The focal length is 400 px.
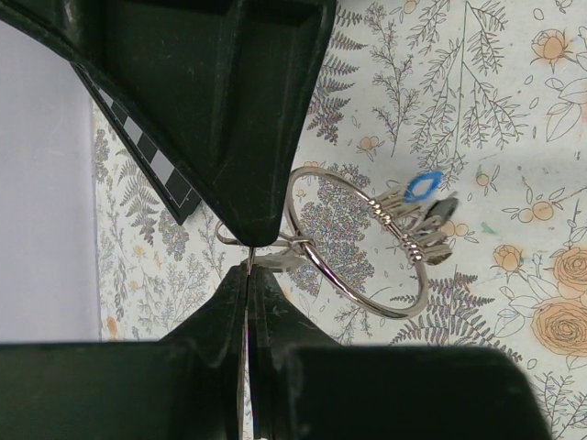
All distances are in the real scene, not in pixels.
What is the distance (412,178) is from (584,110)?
112 millimetres

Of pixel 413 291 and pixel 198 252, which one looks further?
pixel 198 252

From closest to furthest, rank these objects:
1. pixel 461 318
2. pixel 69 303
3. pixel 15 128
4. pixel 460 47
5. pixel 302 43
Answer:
pixel 302 43, pixel 460 47, pixel 461 318, pixel 15 128, pixel 69 303

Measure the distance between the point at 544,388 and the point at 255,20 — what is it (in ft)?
1.026

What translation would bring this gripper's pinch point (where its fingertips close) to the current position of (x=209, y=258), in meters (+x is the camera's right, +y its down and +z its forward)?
(-0.085, 0.026, 0.312)

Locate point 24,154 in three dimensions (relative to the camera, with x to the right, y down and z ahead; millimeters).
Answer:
(-380, -93, 523)

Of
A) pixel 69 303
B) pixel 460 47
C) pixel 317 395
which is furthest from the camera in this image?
pixel 69 303

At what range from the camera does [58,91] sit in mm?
548

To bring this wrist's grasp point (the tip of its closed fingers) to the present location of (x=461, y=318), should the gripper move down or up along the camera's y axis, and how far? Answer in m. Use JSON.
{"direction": "down", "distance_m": 0.056}

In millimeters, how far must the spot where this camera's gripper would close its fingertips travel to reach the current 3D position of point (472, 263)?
215

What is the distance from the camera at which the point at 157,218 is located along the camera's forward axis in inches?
19.91

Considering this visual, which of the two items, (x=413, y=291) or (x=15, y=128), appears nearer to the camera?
(x=413, y=291)

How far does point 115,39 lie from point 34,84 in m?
0.548

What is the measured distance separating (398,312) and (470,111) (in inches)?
6.47

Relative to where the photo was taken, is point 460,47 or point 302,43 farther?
point 460,47

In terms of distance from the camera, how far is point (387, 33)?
316mm

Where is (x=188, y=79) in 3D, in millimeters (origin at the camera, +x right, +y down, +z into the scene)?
(-29, -39, 106)

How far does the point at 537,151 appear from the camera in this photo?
0.898ft

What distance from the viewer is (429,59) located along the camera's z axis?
11.90 inches

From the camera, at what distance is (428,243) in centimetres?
31.9

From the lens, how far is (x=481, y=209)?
29.6cm

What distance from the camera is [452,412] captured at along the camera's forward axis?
0.100 feet

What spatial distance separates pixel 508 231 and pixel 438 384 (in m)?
0.292

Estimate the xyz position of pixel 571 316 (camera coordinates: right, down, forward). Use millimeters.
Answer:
(184, 64, 275)

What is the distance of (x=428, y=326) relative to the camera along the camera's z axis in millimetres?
328

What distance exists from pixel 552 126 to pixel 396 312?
17.2 cm

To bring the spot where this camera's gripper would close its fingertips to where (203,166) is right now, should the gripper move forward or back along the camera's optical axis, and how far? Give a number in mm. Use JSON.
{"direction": "back", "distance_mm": 30}
